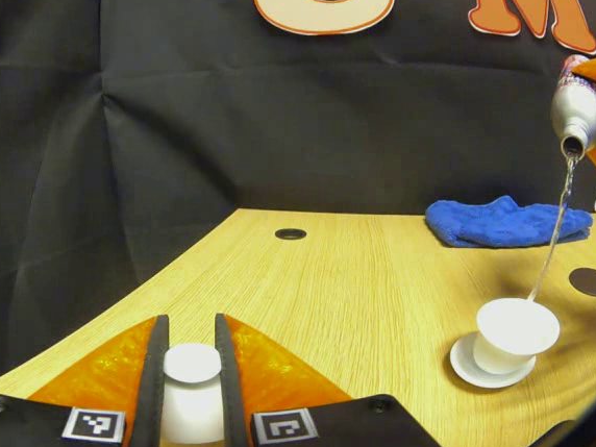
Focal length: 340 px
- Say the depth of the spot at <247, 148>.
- It's 26.4in away.
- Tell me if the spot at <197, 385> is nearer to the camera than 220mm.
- yes
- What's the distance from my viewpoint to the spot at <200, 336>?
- Looks like 11.4in.
